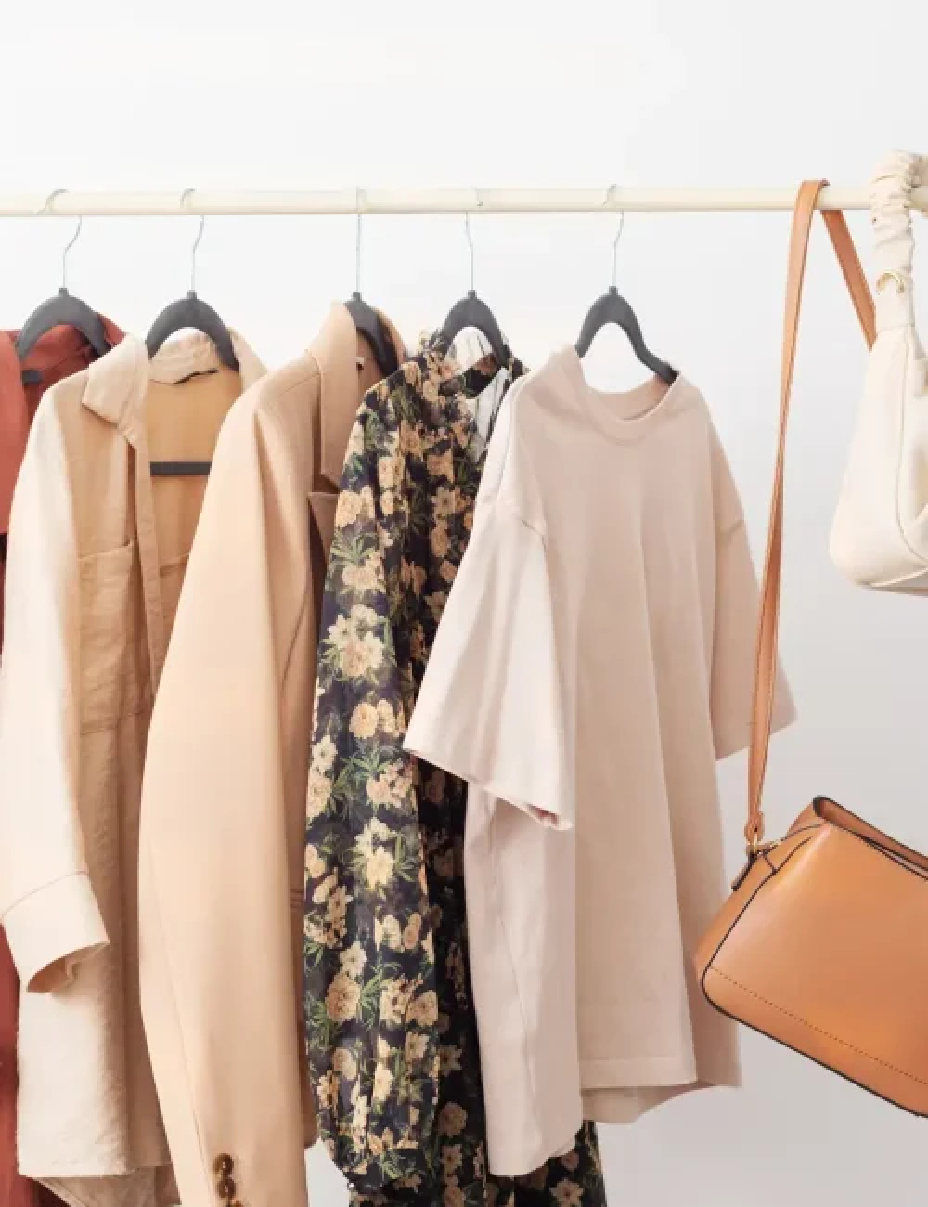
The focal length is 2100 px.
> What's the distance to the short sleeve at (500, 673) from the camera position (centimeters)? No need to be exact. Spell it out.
one hundred sixty-six centimetres
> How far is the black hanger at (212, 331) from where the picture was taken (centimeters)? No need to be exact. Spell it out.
one hundred eighty-eight centimetres
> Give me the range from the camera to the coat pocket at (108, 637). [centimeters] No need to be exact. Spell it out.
one hundred seventy-six centimetres
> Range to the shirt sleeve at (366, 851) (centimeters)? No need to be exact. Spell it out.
one hundred sixty-four centimetres
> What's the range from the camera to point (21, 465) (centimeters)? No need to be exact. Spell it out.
one hundred seventy-six centimetres
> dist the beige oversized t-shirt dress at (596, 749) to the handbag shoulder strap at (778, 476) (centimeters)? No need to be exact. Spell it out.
twenty-eight centimetres
